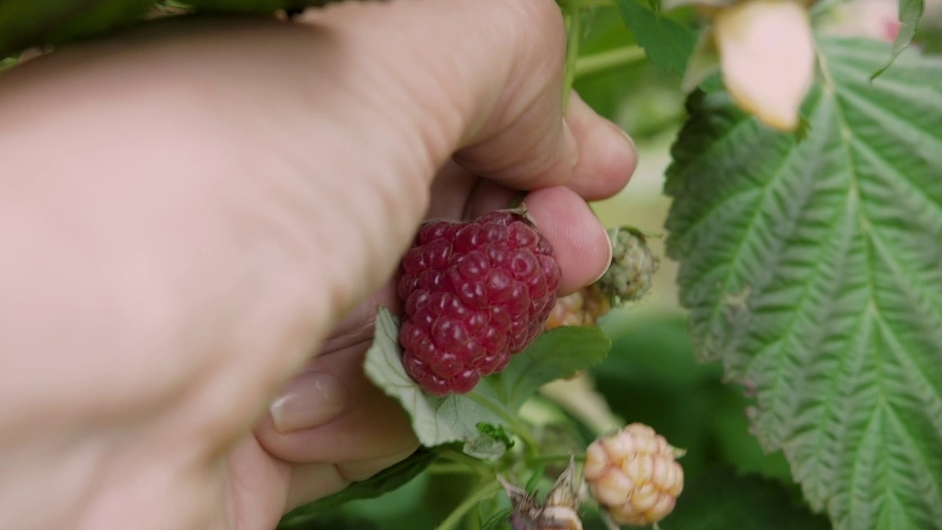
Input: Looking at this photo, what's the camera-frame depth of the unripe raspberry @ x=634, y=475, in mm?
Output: 199 millimetres.
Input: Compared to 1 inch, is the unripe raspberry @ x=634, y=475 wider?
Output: No.
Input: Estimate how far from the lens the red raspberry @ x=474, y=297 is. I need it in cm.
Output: 18.4 centimetres.
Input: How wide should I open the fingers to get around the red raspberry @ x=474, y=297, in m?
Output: 0.021 metres.
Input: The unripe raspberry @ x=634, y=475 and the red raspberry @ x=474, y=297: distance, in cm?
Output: 3.9 centimetres.
